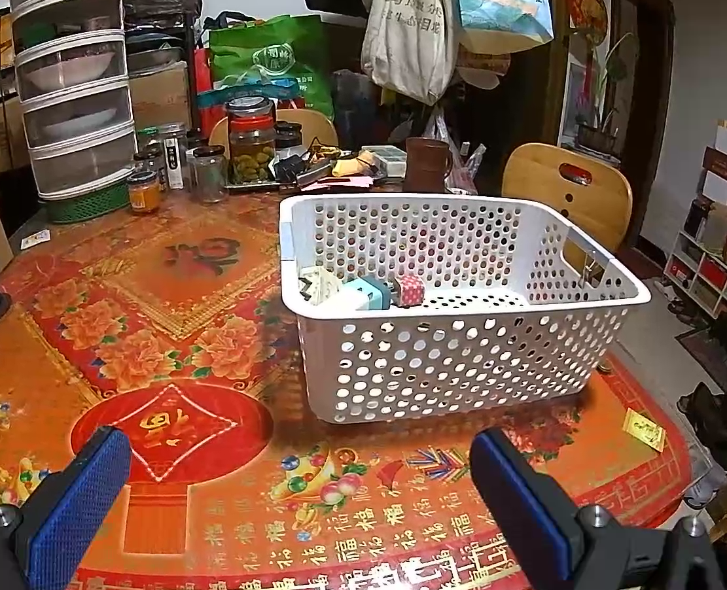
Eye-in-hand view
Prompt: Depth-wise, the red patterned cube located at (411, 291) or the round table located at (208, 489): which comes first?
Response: the round table

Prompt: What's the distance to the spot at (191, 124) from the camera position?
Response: 1064 mm

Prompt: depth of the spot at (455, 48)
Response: 877 mm

